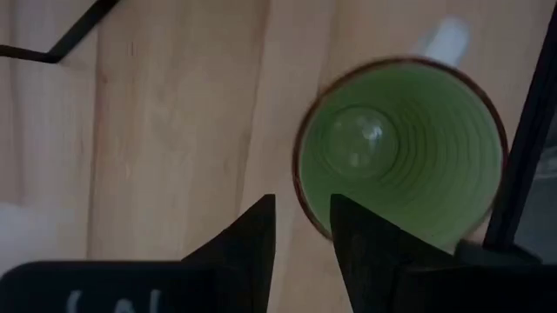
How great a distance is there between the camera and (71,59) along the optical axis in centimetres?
23.3

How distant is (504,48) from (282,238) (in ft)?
0.740

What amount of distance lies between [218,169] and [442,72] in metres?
0.177

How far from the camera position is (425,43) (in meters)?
0.209

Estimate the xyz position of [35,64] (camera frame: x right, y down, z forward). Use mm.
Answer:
(-208, -80, 236)

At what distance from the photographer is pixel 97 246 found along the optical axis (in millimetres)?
260

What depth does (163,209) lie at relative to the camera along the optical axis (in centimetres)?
24.8

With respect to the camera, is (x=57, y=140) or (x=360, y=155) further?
(x=57, y=140)

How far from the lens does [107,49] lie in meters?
0.230

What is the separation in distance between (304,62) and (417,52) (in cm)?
8.5

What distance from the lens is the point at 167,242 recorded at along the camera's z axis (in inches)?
9.99

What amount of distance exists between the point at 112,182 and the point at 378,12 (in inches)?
10.21

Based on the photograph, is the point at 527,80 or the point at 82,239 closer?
the point at 527,80

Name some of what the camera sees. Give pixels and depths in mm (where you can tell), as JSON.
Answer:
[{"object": "green mug", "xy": [409, 156]}, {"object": "black rail", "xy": [522, 149], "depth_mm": 216}, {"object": "handle", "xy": [447, 42], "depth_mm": 207}]

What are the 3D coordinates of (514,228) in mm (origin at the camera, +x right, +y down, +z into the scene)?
(192, 56, 228)

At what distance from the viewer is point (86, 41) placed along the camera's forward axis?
0.755 feet

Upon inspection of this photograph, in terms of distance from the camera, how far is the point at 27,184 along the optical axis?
25.5cm
